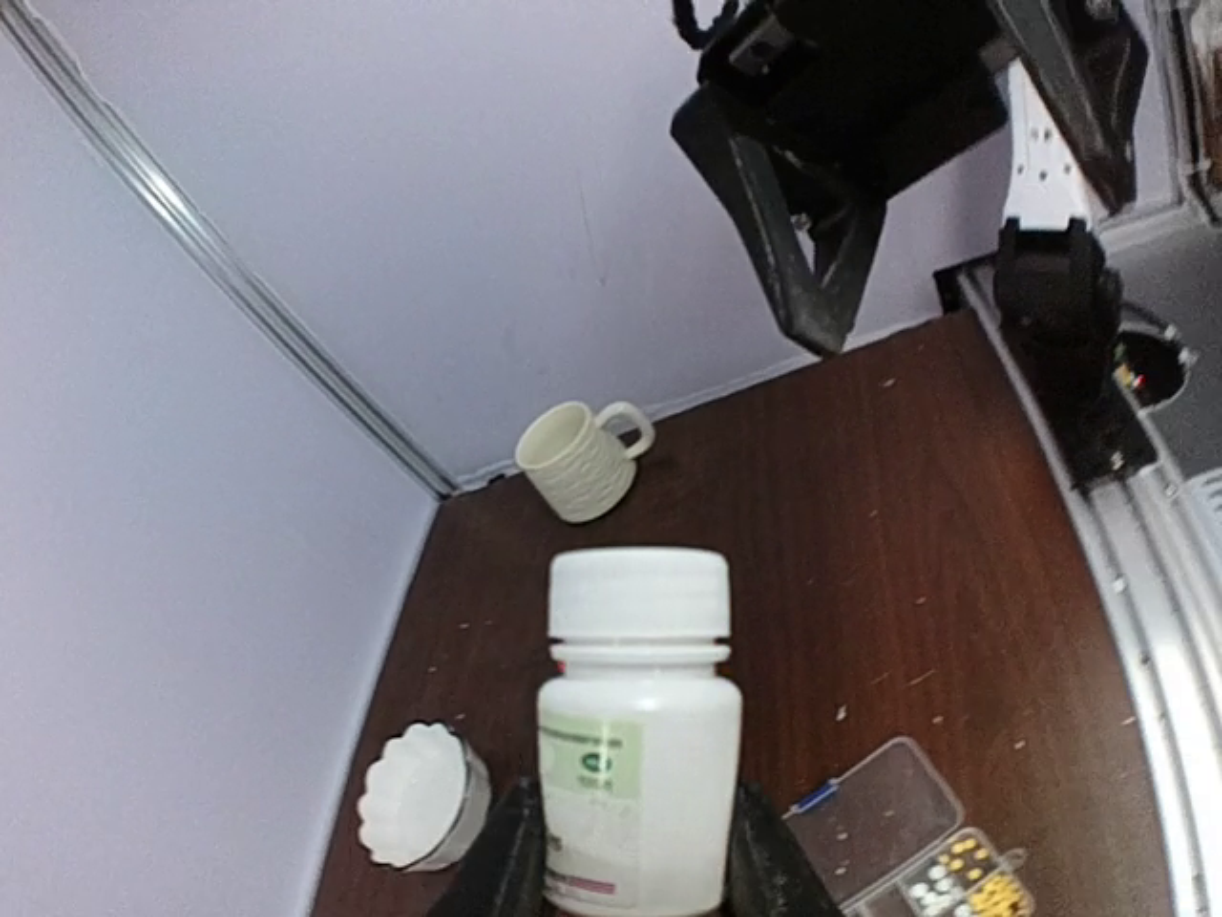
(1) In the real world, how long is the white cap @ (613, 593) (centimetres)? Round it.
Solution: 2
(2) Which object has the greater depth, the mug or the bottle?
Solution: mug
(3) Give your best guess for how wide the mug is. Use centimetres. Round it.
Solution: 13
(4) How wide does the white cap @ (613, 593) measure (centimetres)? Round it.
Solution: 1
